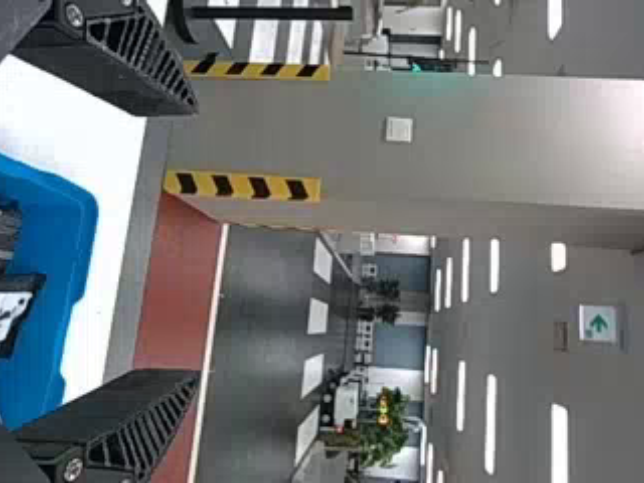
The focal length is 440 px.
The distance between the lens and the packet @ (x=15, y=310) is 457mm.
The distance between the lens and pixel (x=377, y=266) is 13590mm.
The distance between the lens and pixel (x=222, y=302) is 3409mm.
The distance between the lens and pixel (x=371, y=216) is 2464mm.
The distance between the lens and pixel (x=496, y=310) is 6139mm.
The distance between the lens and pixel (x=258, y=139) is 2246mm.
